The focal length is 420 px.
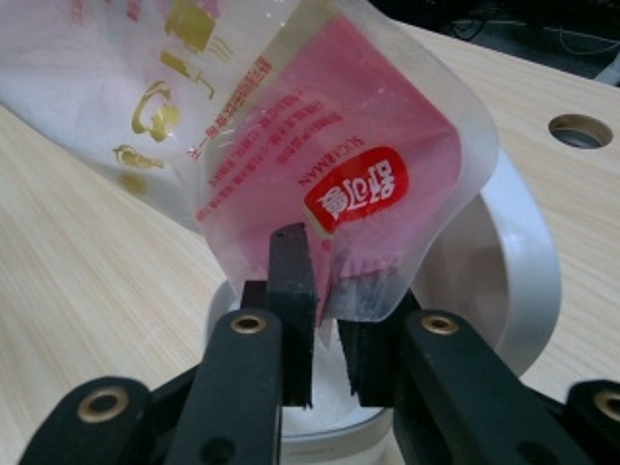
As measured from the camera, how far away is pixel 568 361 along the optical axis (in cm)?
25.8

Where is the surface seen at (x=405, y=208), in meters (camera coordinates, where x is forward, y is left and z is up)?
(0.082, -0.018, 0.005)

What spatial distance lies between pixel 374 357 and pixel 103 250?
30.8 centimetres

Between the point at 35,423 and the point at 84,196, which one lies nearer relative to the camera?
the point at 35,423

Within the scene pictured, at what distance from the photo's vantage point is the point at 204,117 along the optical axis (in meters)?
0.096

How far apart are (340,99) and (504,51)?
5.837 feet

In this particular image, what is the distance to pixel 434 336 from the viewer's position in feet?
0.233

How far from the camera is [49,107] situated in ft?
0.424

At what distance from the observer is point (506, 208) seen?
99 mm

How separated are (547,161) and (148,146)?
0.351m

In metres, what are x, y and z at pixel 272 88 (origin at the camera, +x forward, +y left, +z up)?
(0.087, 0.008, 0.030)

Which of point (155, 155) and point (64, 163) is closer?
point (155, 155)

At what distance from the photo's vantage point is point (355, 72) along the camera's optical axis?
0.260 ft

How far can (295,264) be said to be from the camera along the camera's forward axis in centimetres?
8.6

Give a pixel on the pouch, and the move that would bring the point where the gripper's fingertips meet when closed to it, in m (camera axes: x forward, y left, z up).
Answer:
[301,146], offset (-0.023, 0.004, 0.027)

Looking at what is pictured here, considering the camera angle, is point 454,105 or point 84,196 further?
point 84,196

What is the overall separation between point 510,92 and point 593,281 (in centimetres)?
22.1

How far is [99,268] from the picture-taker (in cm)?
32.0
